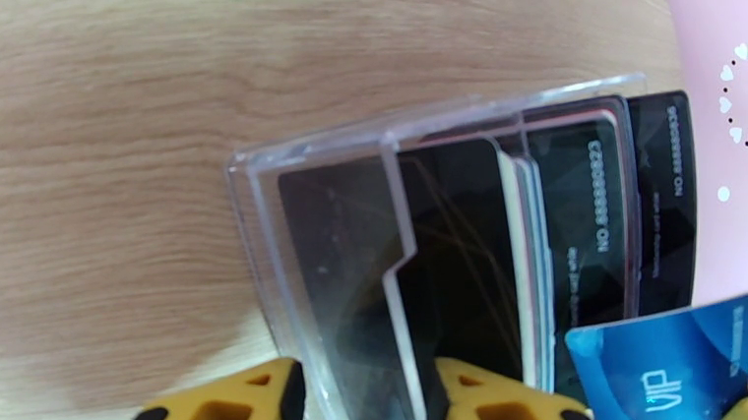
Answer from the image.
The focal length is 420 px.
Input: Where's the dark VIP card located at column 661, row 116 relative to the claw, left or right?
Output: right
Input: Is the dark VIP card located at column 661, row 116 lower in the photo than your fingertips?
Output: no
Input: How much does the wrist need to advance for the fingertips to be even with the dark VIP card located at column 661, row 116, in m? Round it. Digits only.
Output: 0.03
